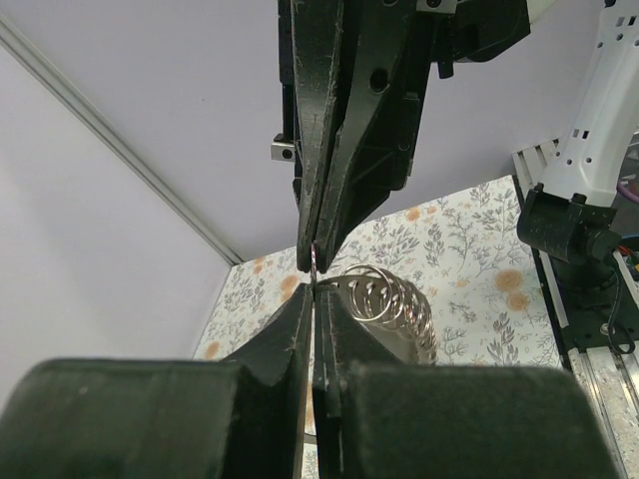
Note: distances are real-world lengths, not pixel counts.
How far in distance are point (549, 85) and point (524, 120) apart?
0.066m

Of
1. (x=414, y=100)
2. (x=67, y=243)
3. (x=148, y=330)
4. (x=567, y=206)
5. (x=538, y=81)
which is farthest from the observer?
(x=148, y=330)

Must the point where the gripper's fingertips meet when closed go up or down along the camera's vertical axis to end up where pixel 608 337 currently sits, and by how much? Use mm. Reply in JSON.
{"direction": "down", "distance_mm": 85}

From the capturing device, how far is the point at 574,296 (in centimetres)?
47.7

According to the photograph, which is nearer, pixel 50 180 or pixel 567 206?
pixel 567 206

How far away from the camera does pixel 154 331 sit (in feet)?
2.716

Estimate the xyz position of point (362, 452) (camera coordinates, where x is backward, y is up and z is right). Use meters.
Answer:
(-0.030, -0.016, 0.003)

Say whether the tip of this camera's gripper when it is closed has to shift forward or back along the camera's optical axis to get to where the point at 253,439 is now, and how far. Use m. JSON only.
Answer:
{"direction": "back", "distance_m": 0.109}

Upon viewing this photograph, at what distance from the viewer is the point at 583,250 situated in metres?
0.406

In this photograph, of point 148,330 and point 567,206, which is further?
point 148,330

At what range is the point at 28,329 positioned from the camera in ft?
2.081

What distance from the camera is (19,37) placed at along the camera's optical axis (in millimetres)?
727

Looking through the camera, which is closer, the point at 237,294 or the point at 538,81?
the point at 538,81

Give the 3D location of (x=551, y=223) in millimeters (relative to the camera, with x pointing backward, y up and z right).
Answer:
(-416, 24, 248)

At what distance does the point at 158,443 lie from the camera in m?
0.029

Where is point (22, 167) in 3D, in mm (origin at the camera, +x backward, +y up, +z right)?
(-692, 141, -541)

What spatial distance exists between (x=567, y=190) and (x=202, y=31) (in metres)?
0.621

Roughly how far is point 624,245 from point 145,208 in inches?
35.23

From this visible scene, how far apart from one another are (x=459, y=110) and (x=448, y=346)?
16.53 inches

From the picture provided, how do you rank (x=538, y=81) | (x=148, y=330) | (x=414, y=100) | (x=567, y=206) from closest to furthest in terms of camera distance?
(x=414, y=100) < (x=567, y=206) < (x=538, y=81) < (x=148, y=330)

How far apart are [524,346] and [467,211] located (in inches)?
11.26

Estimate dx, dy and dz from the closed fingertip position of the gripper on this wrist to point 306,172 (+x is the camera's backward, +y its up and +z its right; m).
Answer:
(-0.003, 0.047, -0.003)

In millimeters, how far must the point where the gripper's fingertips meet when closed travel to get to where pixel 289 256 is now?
778

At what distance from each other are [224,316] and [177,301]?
0.114 meters

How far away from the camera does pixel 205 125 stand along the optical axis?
802mm

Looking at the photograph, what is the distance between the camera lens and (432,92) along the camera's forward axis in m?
0.678

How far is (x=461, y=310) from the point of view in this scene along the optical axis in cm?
56.5
